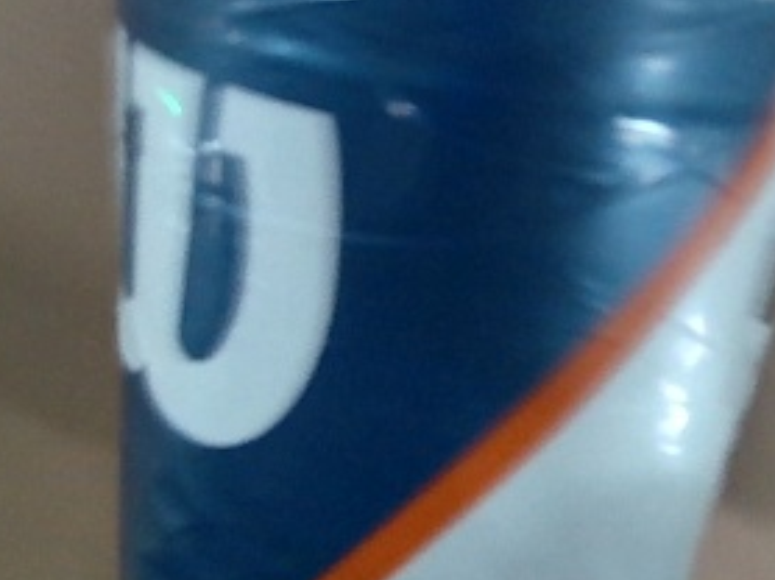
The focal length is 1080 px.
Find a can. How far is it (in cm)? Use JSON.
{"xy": [486, 85], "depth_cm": 9.7}
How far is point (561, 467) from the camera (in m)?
0.100
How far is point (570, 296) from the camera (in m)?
0.100
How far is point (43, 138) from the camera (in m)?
0.160
